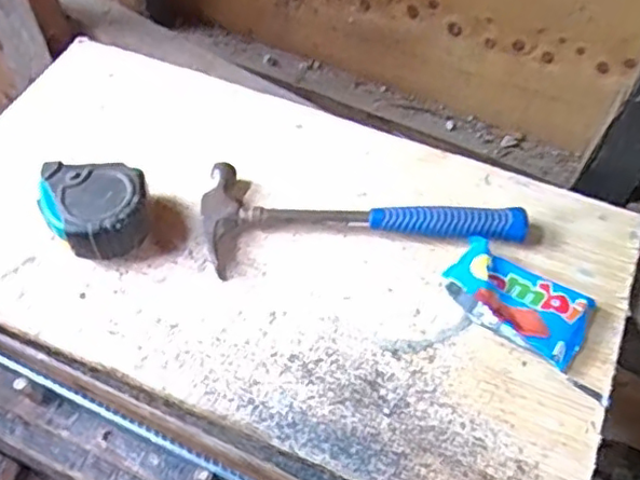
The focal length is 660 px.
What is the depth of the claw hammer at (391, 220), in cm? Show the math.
Edges: (206, 248), (524, 210)
True size across the view ≈ 26.1 cm
Size in pixels = √((524 − 206)² + (248 − 210)²) = 320 px
Depth = focal length × true size ÷ size in pixels = 660 × 26.1 ÷ 320 = 53.8 cm
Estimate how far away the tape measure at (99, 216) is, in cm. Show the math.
Edges: (38, 208), (147, 208)
True size across the view ≈ 8.6 cm
Size in pixels = 147 − 38 = 109 px
Depth = focal length × true size ÷ size in pixels = 660 × 8.6 ÷ 109 = 52.1 cm
